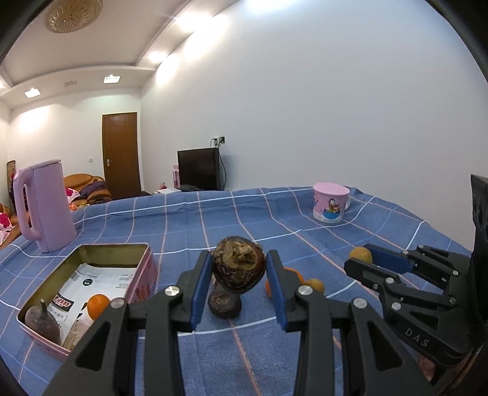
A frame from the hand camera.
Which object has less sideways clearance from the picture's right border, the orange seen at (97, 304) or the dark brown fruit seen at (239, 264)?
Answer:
The dark brown fruit.
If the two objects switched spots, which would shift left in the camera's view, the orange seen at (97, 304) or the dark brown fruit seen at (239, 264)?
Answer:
The dark brown fruit.
